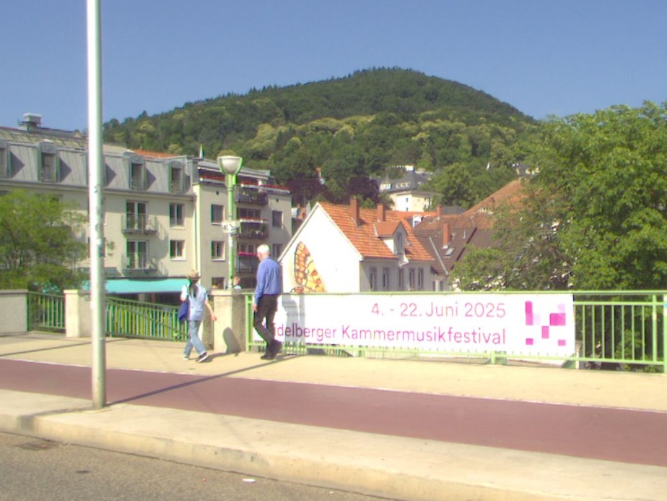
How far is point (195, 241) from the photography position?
186 ft

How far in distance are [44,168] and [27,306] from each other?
1275 inches

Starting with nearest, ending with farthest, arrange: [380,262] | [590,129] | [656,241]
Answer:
[656,241] < [590,129] < [380,262]

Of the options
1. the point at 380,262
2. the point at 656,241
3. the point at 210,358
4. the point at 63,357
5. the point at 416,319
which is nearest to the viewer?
the point at 416,319

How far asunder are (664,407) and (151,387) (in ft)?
20.1

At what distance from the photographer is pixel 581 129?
33205 mm

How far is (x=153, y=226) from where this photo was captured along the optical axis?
54.3 meters

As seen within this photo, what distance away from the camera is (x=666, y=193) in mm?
27162

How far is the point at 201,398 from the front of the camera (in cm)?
829

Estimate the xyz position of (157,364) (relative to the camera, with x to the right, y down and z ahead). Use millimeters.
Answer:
(-2829, 1779, 11830)

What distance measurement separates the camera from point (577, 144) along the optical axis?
3257 cm

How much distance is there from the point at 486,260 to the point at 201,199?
2945 cm

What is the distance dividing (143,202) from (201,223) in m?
4.52

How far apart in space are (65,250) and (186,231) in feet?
51.9

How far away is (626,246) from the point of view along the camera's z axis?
89.7 ft

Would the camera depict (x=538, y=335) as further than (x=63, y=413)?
Yes

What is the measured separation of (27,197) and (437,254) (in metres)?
37.1

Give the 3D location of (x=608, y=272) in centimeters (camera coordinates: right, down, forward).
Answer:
(1109, 87, 2755)

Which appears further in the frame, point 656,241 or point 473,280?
point 473,280

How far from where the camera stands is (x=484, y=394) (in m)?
7.92

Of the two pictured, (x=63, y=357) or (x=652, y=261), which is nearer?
(x=63, y=357)

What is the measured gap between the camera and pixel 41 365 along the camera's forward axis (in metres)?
12.2

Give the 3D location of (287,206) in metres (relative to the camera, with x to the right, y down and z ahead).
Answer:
(-3.91, -3.76, 64.34)
